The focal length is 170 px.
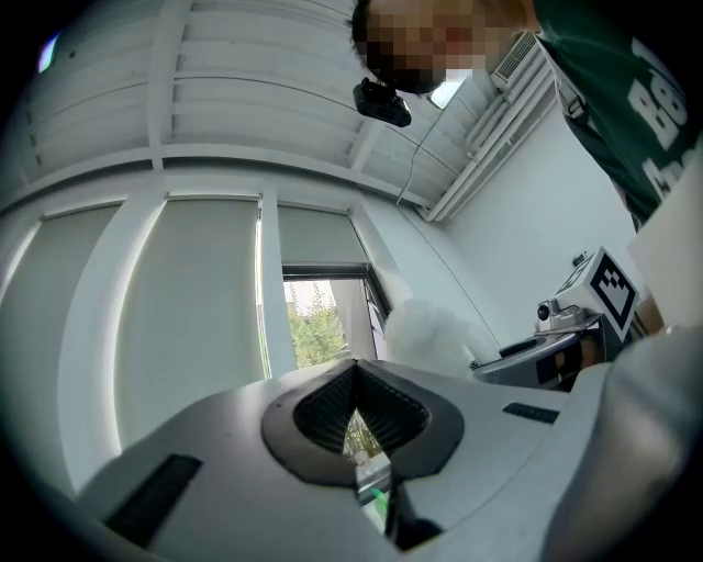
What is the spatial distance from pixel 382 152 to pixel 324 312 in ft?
5.146

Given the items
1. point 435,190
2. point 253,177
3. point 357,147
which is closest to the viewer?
point 253,177

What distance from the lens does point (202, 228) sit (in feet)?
2.611

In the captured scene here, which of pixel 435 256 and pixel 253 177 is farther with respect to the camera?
pixel 435 256

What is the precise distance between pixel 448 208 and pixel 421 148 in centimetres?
78.0

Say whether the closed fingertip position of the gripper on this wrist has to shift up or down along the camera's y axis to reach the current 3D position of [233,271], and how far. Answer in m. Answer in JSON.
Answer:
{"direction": "up", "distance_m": 0.103}

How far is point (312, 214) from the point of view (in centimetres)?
131.7

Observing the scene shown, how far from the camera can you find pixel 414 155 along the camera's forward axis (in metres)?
1.445

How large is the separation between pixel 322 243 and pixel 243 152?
89.7 cm

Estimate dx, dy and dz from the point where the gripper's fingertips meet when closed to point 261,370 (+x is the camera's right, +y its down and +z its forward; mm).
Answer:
(-381, 319, 481)

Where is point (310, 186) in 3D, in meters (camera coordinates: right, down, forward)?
(-0.334, -0.765, 1.206)

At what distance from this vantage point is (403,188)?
163.9 centimetres

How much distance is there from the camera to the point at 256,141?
0.955 metres

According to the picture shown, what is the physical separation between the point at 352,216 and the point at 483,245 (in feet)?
5.242

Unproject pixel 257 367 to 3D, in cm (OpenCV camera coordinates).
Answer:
(-39.2, 35.9, 59.1)

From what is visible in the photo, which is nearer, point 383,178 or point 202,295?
point 202,295

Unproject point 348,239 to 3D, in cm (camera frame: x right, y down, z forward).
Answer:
(-2.6, -33.8, 133.0)

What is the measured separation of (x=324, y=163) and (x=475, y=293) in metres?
1.801

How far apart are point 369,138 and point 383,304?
1.325 m

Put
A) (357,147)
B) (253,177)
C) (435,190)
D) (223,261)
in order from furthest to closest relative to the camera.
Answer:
(435,190)
(357,147)
(253,177)
(223,261)

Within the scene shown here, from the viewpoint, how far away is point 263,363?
23.84 inches

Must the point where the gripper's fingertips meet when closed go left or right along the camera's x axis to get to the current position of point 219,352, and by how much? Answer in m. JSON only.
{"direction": "left", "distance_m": 0.558}

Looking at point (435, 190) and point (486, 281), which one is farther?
point (435, 190)

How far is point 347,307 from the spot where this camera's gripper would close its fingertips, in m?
1.281

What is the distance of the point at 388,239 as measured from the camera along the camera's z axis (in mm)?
1214

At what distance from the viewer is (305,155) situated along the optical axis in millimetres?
1190

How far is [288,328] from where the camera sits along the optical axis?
1.848 ft
